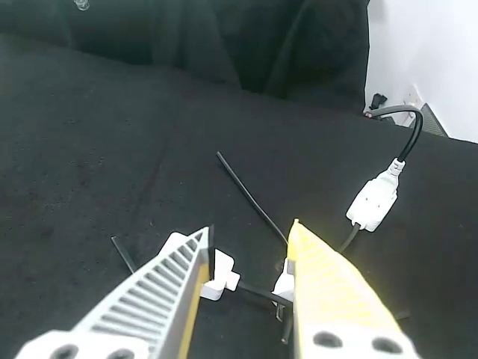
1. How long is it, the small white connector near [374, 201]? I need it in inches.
It comes to about 2.5 inches.
